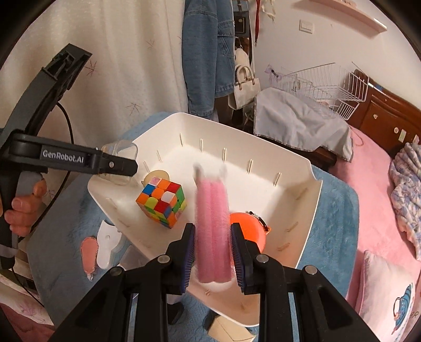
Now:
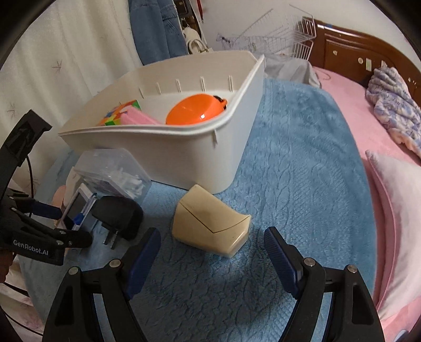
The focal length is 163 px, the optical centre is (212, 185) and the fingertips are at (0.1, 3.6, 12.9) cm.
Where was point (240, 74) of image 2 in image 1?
[291, 177]
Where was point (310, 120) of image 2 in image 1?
[329, 245]
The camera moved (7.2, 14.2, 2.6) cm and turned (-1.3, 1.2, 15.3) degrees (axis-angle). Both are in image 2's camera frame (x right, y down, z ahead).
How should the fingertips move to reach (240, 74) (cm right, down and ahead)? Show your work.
Match in image 1: (291, 177)
Lens distortion: too large to triangulate
Depth by eye ≈ 24.0 cm
Right of the camera ≈ 5.1 cm
Down from the camera ≈ -20.0 cm
From the fingertips = (right, down, depth) - fingertips = (5.1, -20.0, 24.0) - (0.1, 3.6, 12.9) = (5.0, -23.6, 11.1) cm
Between the fingers? no
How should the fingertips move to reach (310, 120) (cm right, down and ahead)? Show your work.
Match in image 1: (329, 245)
Lens distortion: too large to triangulate
Depth by eye ≈ 19.9 cm
Right of the camera ≈ 14.9 cm
Down from the camera ≈ -9.9 cm
From the fingertips = (right, down, depth) - fingertips = (14.9, -9.9, 19.9) - (0.1, 3.6, 12.9) = (14.8, -13.5, 7.0) cm
Between the fingers? no
